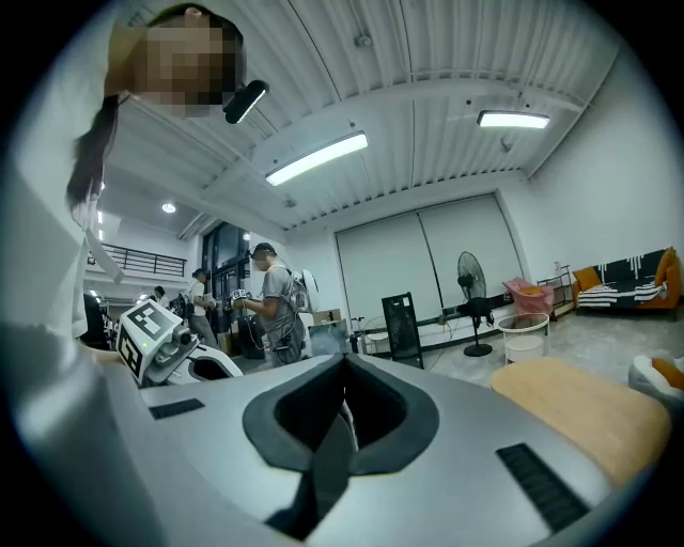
Tell me which of point <218, 190> and point <329, 212> sits nearer to the lens.
1: point <329, 212>
2: point <218, 190>
Answer:
2
Need depth of point <259, 230> from the camera.
1: 2.78 m
2: 4.19 m
Answer:
1
quick check: point <239, 166> or point <446, 269> closer to cam?
1: point <239, 166>
2: point <446, 269>
Answer:
1
